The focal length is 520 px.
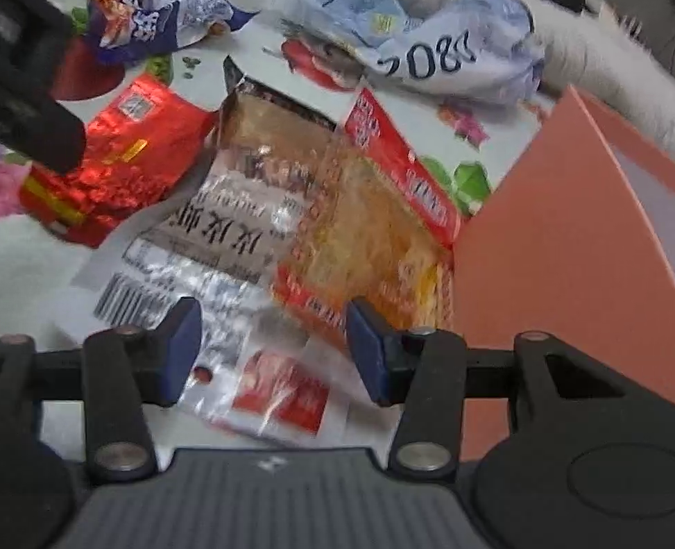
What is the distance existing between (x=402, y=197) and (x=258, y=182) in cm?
9.3

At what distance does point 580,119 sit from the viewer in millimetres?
209

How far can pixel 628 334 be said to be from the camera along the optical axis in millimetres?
139

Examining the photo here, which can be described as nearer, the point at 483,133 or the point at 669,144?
the point at 483,133

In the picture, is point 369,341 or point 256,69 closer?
point 369,341

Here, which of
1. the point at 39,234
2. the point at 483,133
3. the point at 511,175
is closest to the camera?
the point at 39,234

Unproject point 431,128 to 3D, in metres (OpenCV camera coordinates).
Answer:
(0.073, -0.108, 0.374)

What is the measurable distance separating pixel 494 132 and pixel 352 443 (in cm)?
32.4

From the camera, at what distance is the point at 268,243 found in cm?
20.0

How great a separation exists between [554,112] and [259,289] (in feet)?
0.548

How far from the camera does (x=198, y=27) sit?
0.289 metres

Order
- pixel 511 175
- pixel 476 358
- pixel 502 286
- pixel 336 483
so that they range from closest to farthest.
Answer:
pixel 336 483
pixel 476 358
pixel 502 286
pixel 511 175

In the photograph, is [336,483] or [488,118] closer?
[336,483]

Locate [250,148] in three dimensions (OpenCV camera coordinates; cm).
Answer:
(-3.7, -5.4, 21.6)

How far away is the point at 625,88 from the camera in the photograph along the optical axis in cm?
55.9

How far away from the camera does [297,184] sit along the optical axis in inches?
8.45

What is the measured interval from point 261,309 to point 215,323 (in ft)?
0.062

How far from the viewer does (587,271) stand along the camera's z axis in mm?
171

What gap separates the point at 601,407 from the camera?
6.8cm

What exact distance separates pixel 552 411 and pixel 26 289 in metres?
0.172

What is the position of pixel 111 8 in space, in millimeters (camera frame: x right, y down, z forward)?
(-119, -139, 228)

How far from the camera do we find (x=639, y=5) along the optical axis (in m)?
1.541
